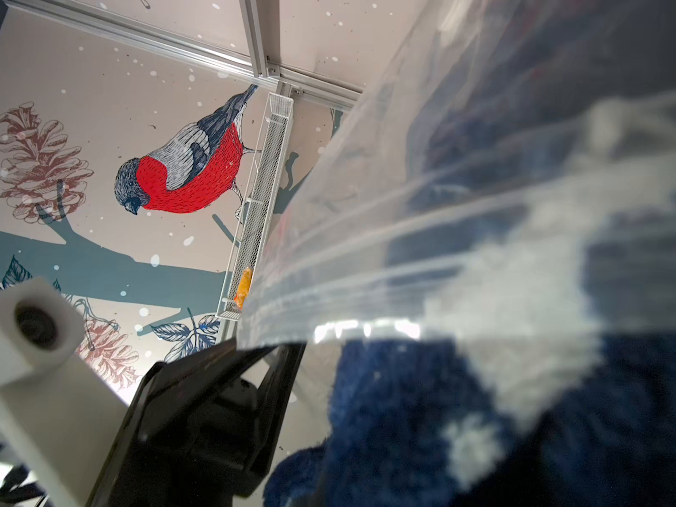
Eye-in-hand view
the spot at [72, 152] depth value = 66.1 centimeters
further back: the spot at [193, 333] or the spot at [314, 467] = the spot at [193, 333]
the spot at [213, 85] depth from viewpoint = 71.4 centimeters
depth reading for the spot at [83, 249] = 64.6 centimeters
the spot at [247, 224] observed depth = 65.4 centimeters
the spot at [193, 333] / the spot at [314, 467] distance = 66.9 centimeters
depth reading for the spot at [167, 107] = 69.6 centimeters
3D dist the spot at [247, 224] to the spot at [213, 85] = 34.3 centimeters
